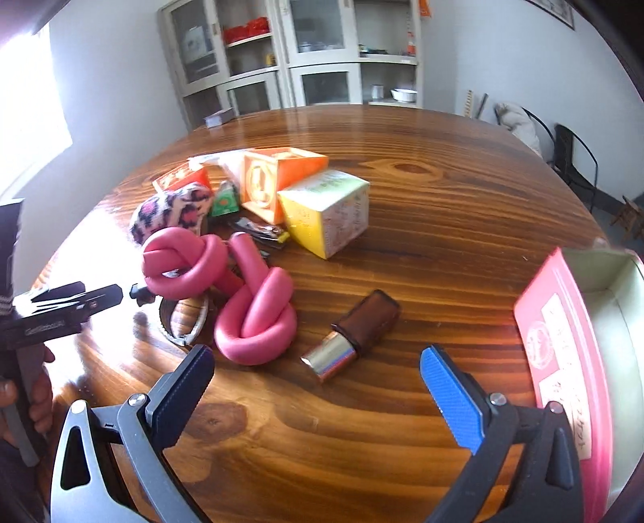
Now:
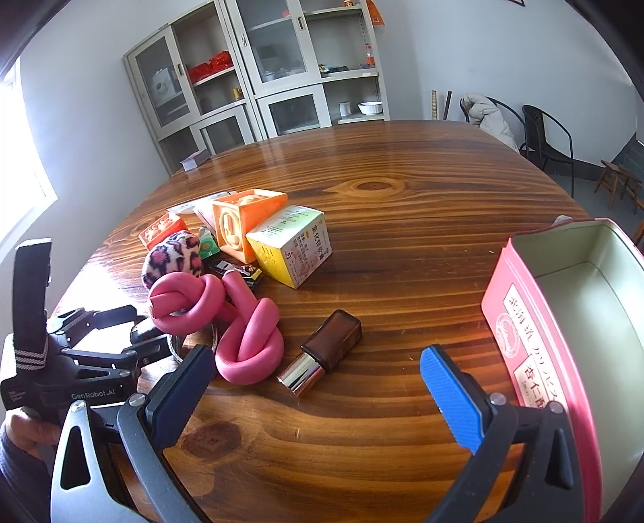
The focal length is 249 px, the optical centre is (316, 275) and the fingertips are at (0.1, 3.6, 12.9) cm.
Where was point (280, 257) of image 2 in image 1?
[318, 221]
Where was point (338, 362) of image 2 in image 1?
[371, 348]
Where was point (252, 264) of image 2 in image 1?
[280, 226]
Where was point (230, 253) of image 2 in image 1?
[254, 211]
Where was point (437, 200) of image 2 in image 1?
[475, 195]
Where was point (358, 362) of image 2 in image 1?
[390, 350]
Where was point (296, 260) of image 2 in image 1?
[332, 228]
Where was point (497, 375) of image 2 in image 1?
[522, 384]
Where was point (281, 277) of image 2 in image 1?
[311, 244]
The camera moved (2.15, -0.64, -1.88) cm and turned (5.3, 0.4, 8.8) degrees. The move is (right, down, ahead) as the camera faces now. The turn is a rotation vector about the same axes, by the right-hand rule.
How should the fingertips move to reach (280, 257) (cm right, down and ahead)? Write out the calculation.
Match in image 1: (318, 221)
Lens distortion: small
Without the rotation = (318, 221) rotated by (-5.3, -0.4, -8.8) degrees = (310, 245)
Parallax in x = 310 - 280 = 30 px
Pixels from centre = 310 - 316 = -6 px
Depth = (focal length * move right - pixels from centre * move ahead) / parallax = (249 * 2.15 - (-6) * (-1.88)) / 30 = (535.35 - 11.28) / 30 = 524.07 / 30 = 17.5 cm
Right of the camera = (x - centre x) * depth / focal length = (280 - 316) * 17.5 / 249 = -2.5 cm
Down from the camera = (y - centre y) * depth / focal length = (257 - 275) * 17.5 / 249 = -1.3 cm
From the fingertips = (right, down, depth) - fingertips = (-2.5, -1.3, 17.5) - (0.1, 3.6, 12.9) = (-2.6, -4.9, 4.6) cm
Would the fingertips close on that exact spot? no
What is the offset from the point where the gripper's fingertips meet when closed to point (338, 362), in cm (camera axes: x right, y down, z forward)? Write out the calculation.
Match in image 1: (371, 348)
Lens distortion: small
Without the rotation = (371, 348) rotated by (-5.3, -0.4, -8.8) degrees = (383, 364)
Parallax in x = 383 - 338 = 45 px
Pixels from centre = 383 - 316 = 67 px
Depth = (focal length * move right - pixels from centre * move ahead) / parallax = (249 * 2.15 - 67 * (-1.88)) / 45 = (535.35 - (-125.96)) / 45 = 661.31 / 45 = 14.7 cm
Right of the camera: about 1.4 cm
Down from the camera: about 5.4 cm
From the fingertips = (right, down, depth) - fingertips = (1.4, 5.4, 14.7) - (0.1, 3.6, 12.9) = (1.3, 1.8, 1.8) cm
Would the fingertips close on that exact spot? no
